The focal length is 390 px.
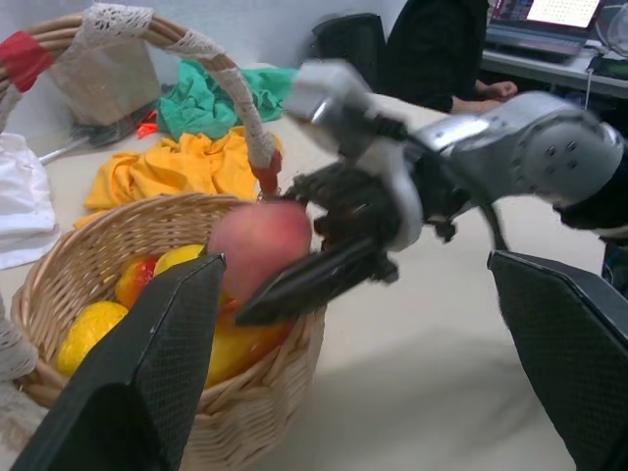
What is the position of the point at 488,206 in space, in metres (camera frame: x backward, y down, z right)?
(-0.228, -0.019, 0.105)

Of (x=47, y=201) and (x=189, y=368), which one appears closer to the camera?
(x=189, y=368)

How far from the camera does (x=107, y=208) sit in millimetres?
480

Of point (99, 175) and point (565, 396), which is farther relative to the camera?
point (99, 175)

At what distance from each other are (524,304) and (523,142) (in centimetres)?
16.5

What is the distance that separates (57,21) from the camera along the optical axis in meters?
0.141

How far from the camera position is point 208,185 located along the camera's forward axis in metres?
0.488

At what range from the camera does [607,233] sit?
248 mm

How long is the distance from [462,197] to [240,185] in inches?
14.05

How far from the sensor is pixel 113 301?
322 millimetres

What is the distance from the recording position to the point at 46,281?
0.277 m

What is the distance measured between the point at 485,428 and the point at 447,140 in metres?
0.218

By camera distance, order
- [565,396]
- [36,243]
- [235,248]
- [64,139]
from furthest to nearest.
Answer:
1. [64,139]
2. [36,243]
3. [235,248]
4. [565,396]

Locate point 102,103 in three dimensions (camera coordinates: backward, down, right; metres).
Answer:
(-0.601, -0.211, -0.325)

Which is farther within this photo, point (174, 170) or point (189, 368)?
point (174, 170)

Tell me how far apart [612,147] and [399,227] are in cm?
13.7

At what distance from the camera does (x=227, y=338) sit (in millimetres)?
236

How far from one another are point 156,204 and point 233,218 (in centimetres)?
14.1

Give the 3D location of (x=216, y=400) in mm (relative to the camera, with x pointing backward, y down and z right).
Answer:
(-192, 81, -47)

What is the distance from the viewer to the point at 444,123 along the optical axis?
0.774ft

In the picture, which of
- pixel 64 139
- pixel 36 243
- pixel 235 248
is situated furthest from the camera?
pixel 64 139

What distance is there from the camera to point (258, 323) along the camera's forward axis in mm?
166

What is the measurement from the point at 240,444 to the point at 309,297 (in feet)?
0.363
